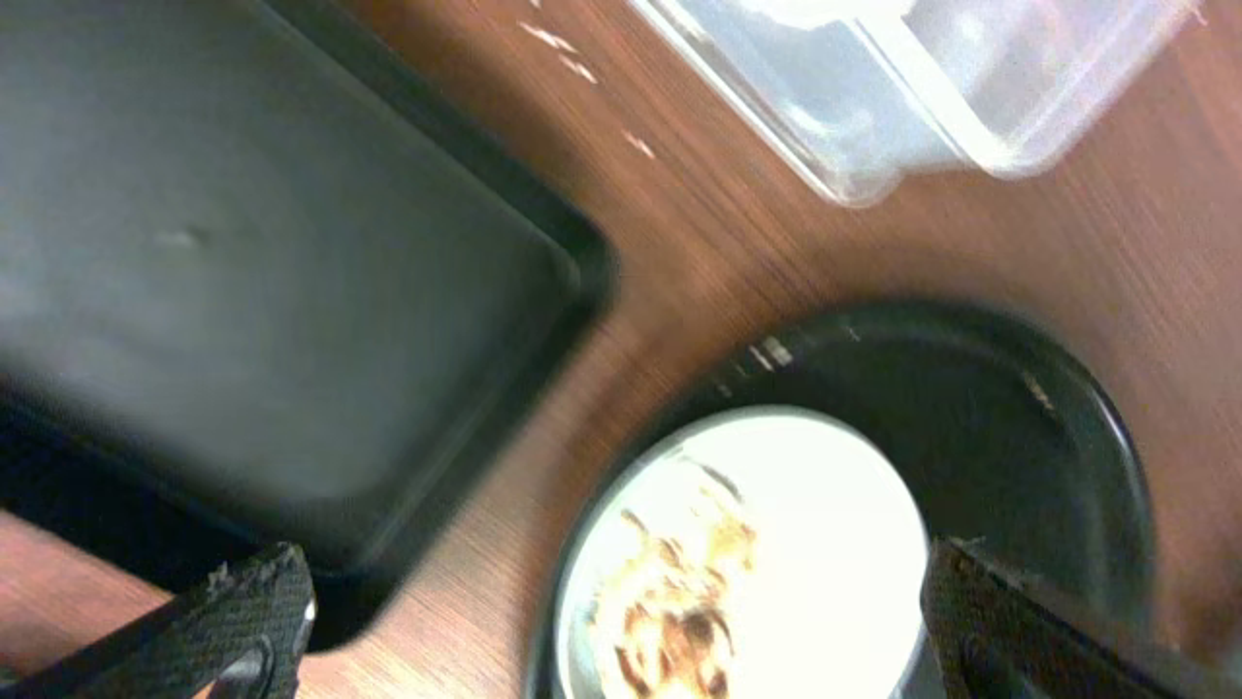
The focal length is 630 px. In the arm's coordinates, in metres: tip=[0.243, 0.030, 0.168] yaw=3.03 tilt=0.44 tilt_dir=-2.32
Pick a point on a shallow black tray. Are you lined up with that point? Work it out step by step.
Shallow black tray: pixel (980, 408)
Spot straight below the gripper: (506, 389)
Error right in the picture ≈ 0.249 m
Error up in the picture ≈ -0.020 m
Picture right, in the arm's axes = (cos(yaw), sin(yaw)) = (cos(3.03), sin(3.03)) = (-0.994, 0.111)
Picture up, in the arm's axes = (-sin(yaw), cos(yaw)) = (-0.111, -0.994)
Move = error right · picture right + error up · picture up = 0.249 · (-0.994, 0.111) + (-0.020) · (-0.111, -0.994) = (-0.245, 0.048) m
Target = tip + move = (0.243, 0.030) + (-0.245, 0.048) = (-0.002, 0.078) m
Distance to move = √((-0.245)² + 0.048²) = 0.250 m
Lined up (within 0.02 m)? 0.250 ≥ 0.02, so no
